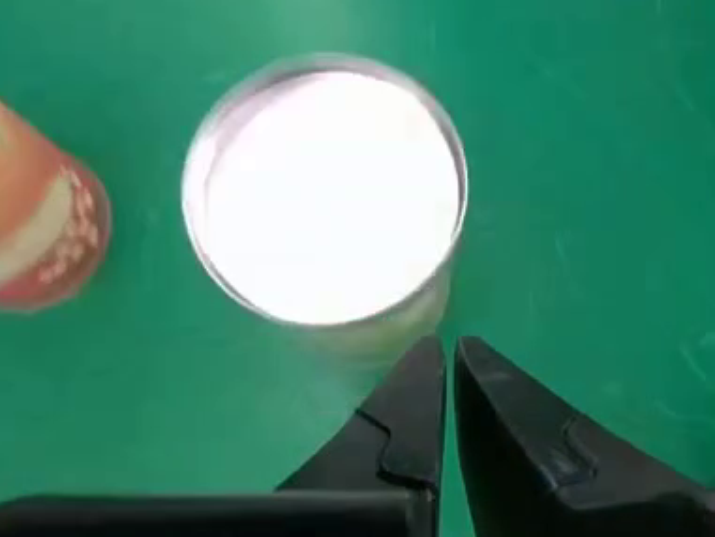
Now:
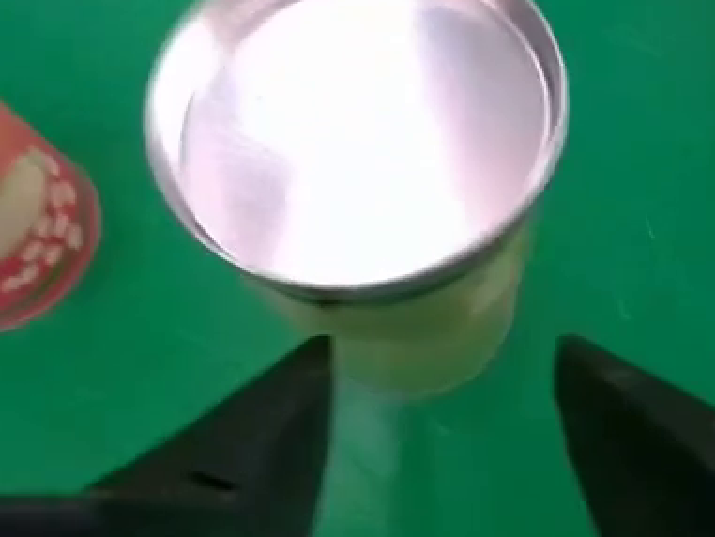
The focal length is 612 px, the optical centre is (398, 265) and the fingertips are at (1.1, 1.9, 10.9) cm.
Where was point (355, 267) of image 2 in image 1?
[330, 308]
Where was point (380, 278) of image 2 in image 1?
[346, 316]
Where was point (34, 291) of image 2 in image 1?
[62, 279]
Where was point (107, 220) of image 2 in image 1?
[115, 215]
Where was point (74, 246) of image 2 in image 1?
[93, 243]
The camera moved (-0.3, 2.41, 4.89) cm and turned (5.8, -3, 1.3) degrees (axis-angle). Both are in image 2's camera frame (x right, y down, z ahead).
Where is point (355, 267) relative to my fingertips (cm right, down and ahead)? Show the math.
Same point in image 1: (330, 308)
Lens distortion: small
With the camera's turn undone = (330, 308) rotated by (-5.8, 3, -1.3) degrees = (363, 372)
Parallax in y = 372 - 267 = 105 px
Pixels from centre = 372 - 265 = 107 px
Depth = (focal length * move down - pixels from centre * move ahead) / parallax = (612 * 2.41 - 107 * 4.89) / 105 = (1474.92 - 523.23) / 105 = 951.69 / 105 = 9.1 cm
Right of the camera = (x - centre x) * depth / focal length = (355 - 398) * 9.1 / 612 = -0.6 cm
Down from the camera = (y - centre y) * depth / focal length = (267 - 265) * 9.1 / 612 = 0.0 cm
Offset = (right, down, depth) - fingertips = (-0.6, 0.0, 9.1) - (1.1, 1.9, 10.9) = (-1.7, -1.9, -1.8) cm
Between the fingers? no
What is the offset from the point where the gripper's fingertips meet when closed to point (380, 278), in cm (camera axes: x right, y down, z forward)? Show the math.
Same point in image 1: (346, 316)
Lens distortion: small
With the camera's turn undone = (346, 316) rotated by (-5.8, 3, -1.3) degrees = (380, 380)
Parallax in y = 380 - 278 = 102 px
Pixels from centre = 380 - 265 = 115 px
Depth = (focal length * move down - pixels from centre * move ahead) / parallax = (612 * 2.41 - 115 * 4.89) / 102 = (1474.92 - 562.35) / 102 = 912.57 / 102 = 8.9 cm
Right of the camera = (x - centre x) * depth / focal length = (380 - 398) * 8.9 / 612 = -0.3 cm
Down from the camera = (y - centre y) * depth / focal length = (278 - 265) * 8.9 / 612 = 0.2 cm
Offset = (right, down, depth) - fingertips = (-0.3, 0.2, 8.9) - (1.1, 1.9, 10.9) = (-1.4, -1.7, -2.0) cm
Between the fingers? no
